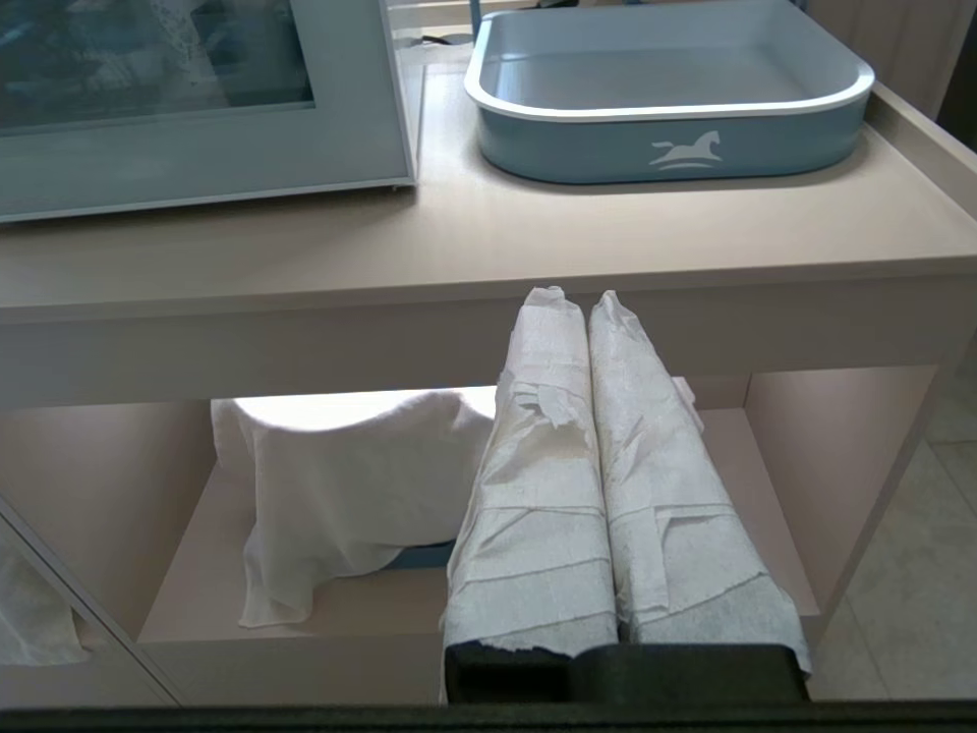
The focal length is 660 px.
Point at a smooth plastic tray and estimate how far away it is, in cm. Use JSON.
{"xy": [666, 137], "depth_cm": 50.9}
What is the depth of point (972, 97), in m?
2.098
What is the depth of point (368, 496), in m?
0.746
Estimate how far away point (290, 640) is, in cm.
79.0
